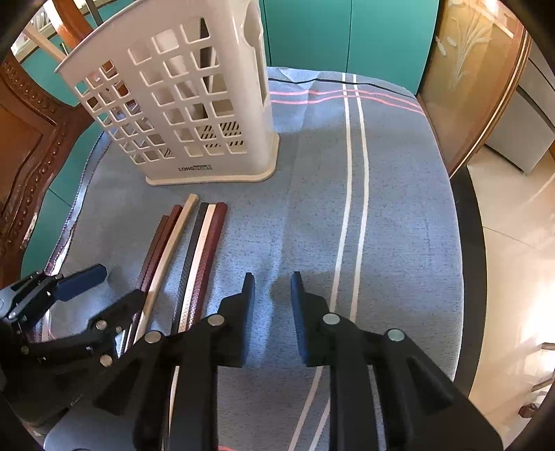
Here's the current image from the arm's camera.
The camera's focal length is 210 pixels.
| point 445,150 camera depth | 61.2 cm. |
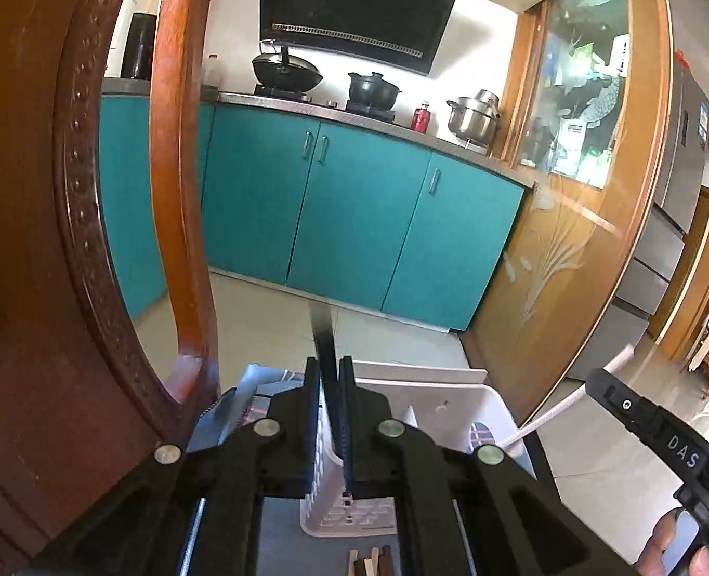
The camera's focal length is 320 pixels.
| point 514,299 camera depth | 110.5 cm. |
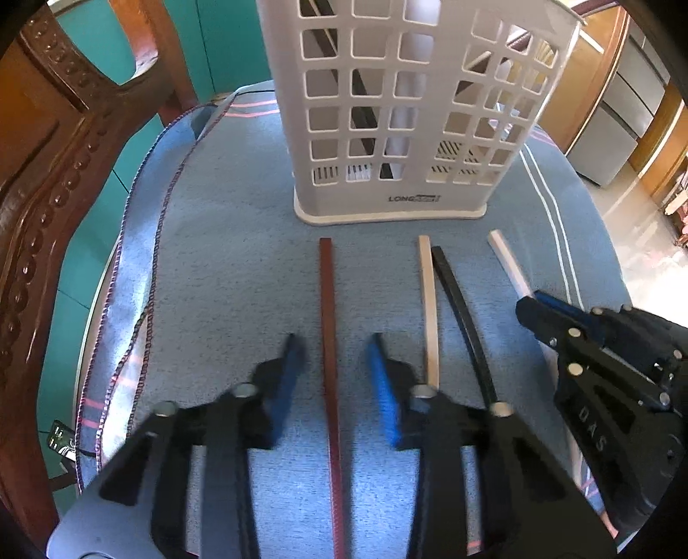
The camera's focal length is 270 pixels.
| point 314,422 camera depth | 11.1 cm. |
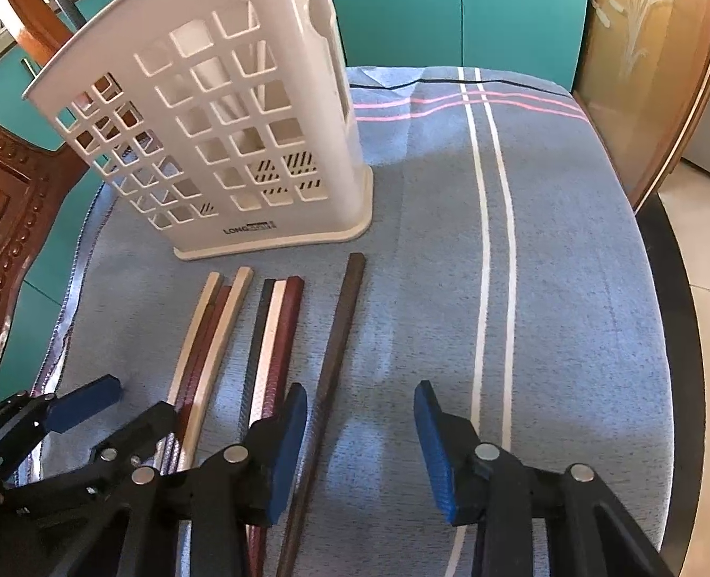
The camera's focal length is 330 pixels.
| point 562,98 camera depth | 18.6 cm. |
